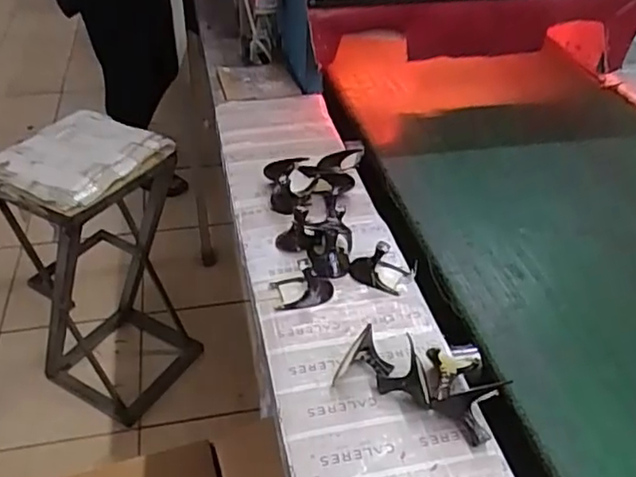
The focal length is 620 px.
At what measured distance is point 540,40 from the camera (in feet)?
3.94

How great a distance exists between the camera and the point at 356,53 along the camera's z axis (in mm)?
1162

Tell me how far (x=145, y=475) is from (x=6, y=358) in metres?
0.81

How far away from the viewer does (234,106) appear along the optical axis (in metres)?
1.12

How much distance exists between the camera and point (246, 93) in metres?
1.14

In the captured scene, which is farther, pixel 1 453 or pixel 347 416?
pixel 1 453

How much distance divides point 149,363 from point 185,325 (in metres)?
0.15

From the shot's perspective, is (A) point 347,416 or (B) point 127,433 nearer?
(A) point 347,416

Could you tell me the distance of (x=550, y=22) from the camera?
1.18 metres

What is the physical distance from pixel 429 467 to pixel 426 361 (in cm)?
12.5

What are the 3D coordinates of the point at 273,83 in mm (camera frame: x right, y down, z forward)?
(-86, -294, 1175)

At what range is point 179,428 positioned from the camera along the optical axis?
1538mm

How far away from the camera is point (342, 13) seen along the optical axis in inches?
43.00

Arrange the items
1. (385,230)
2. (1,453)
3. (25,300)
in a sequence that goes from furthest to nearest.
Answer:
(25,300) > (1,453) > (385,230)

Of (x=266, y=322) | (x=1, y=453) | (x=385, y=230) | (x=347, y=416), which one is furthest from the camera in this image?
(x=1, y=453)

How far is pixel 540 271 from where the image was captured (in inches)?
32.03

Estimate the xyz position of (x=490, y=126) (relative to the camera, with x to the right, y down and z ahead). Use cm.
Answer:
(32.1, -20.9, 115.2)

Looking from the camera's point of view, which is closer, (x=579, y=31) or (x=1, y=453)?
(x=579, y=31)

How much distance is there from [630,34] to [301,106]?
0.67 m

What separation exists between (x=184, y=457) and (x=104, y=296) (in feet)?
2.90

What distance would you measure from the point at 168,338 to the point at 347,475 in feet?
4.16

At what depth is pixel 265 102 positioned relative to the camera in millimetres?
1114

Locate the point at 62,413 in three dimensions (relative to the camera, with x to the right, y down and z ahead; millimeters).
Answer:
(-639, 436, 1533)
